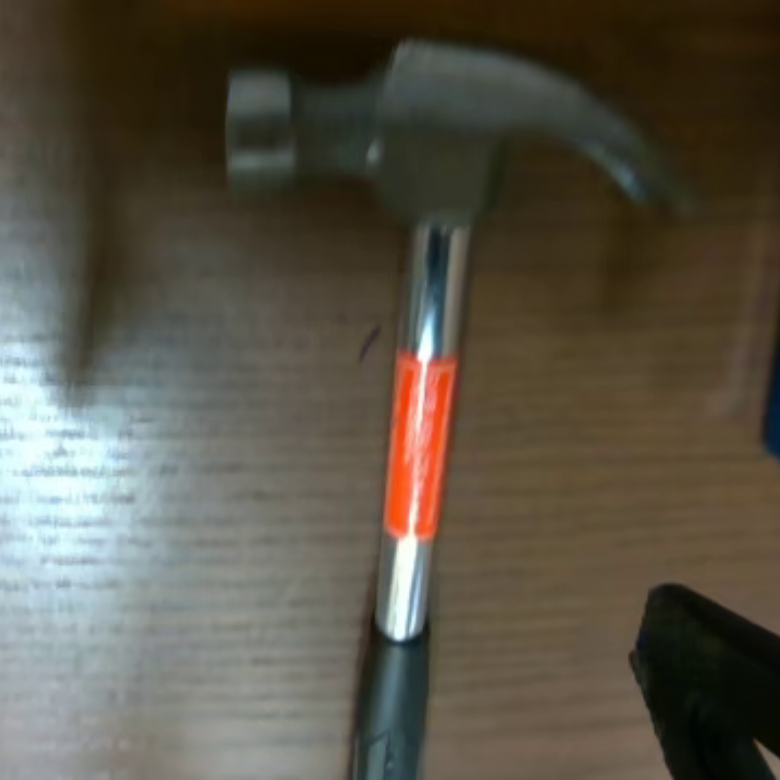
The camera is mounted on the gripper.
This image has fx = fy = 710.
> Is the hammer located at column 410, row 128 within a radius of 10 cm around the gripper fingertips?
Yes.
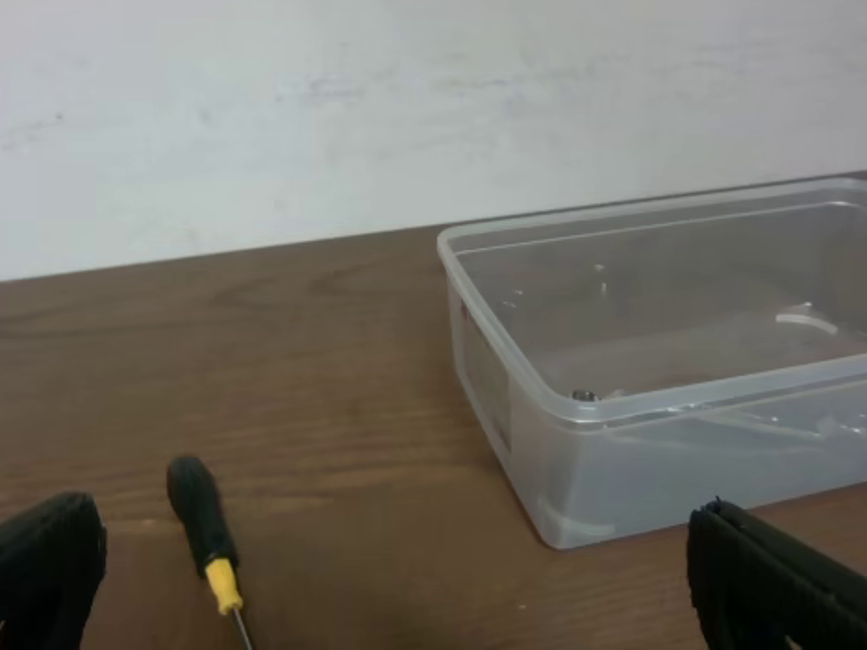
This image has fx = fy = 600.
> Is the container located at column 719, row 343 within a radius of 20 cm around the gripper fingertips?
No.
